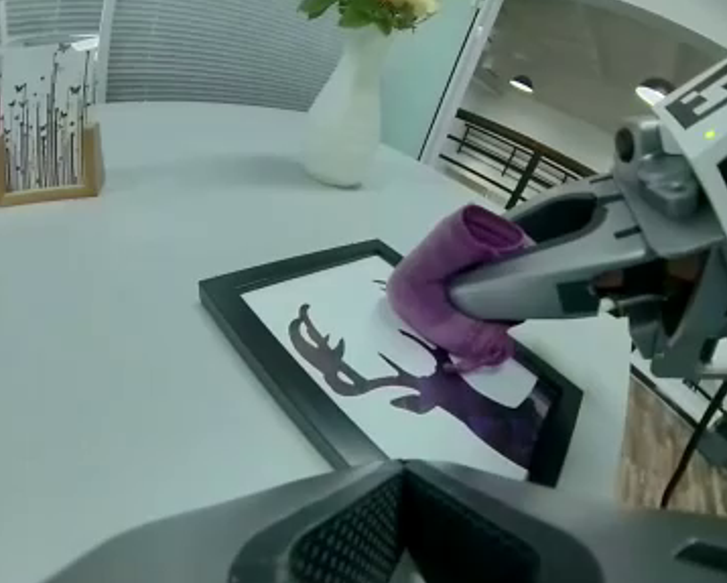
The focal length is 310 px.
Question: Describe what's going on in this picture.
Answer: A robot gripper holds a purple cloth against a black-framed picture lying on a white table, with a white vase of flowers and another decoration behind it.

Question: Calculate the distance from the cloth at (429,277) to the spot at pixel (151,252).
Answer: Approx. 7.3 inches.

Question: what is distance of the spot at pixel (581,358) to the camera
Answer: Approx. 8.8 inches.

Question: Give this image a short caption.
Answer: Robot arm wiping a framed picture

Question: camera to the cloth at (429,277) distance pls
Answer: Approx. 6.4 inches.

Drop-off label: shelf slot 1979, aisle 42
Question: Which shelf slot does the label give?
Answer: Slot 1979

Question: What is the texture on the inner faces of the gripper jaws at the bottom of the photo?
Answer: They have a fine grid of small raised bumps or dimples.

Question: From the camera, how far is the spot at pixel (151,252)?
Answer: Approx. 7.6 inches.

